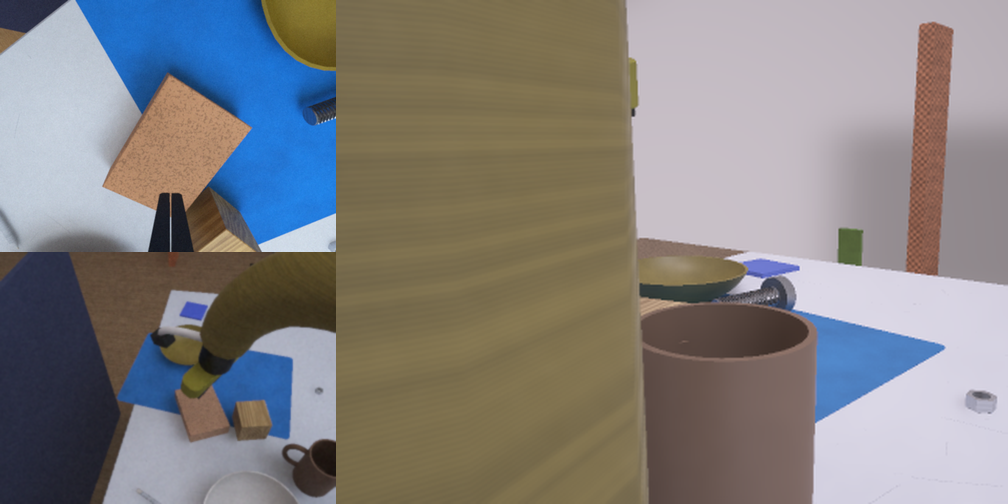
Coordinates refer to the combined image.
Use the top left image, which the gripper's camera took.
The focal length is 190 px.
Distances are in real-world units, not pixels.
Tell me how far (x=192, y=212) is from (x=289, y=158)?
0.132 metres

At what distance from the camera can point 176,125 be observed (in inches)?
6.46

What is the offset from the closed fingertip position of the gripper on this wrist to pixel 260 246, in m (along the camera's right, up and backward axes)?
(0.131, -0.126, -0.141)

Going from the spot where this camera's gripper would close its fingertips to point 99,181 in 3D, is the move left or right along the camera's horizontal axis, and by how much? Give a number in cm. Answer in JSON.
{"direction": "left", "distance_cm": 8.2}

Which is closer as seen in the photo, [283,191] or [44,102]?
[44,102]

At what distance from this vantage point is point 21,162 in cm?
20.4

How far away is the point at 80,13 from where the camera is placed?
0.161 meters

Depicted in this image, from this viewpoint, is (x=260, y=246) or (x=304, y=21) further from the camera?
(x=260, y=246)

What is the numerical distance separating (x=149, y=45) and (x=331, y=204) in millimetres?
306

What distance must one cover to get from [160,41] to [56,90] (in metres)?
0.111

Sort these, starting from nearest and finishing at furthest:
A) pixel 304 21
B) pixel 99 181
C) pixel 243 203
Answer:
1. pixel 304 21
2. pixel 99 181
3. pixel 243 203

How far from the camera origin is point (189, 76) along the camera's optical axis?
18.3 cm

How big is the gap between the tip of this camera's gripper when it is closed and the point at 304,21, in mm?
192

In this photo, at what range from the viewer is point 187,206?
19.5 centimetres

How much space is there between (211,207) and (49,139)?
18.7 centimetres

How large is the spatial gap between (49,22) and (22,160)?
0.144 meters

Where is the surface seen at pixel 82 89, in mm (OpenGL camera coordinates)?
(-84, 35, -182)

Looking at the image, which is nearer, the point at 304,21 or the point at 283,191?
the point at 304,21

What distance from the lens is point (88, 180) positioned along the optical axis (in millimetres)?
216

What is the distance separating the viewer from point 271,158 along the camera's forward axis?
0.721 feet

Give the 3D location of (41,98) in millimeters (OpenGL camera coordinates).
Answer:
(-124, 27, -183)

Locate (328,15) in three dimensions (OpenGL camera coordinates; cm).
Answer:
(14.6, 10.0, -16.9)

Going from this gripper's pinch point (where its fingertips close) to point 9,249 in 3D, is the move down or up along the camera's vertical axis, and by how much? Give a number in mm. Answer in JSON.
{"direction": "down", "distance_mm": 113}

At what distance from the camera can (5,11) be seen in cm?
67.1

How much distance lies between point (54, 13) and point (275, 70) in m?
0.211

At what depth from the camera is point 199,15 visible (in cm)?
16.6

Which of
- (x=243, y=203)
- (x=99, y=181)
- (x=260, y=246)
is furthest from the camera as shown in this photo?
(x=260, y=246)
